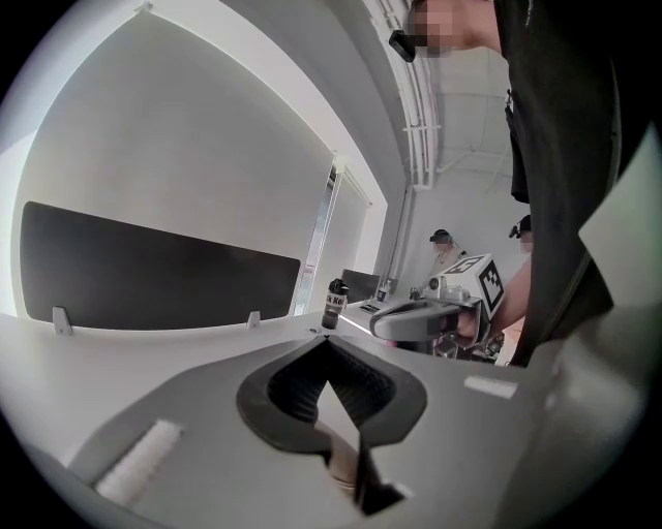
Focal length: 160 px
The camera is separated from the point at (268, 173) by 0.601 meters.
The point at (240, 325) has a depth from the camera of 0.442 meters.
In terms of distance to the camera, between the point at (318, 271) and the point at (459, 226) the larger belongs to the point at (459, 226).
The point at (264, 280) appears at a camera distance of 0.476 meters.
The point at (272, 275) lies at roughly 0.500 meters from the camera.
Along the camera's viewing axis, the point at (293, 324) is 0.589 meters out.
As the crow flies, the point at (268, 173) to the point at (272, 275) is 0.449 meters.
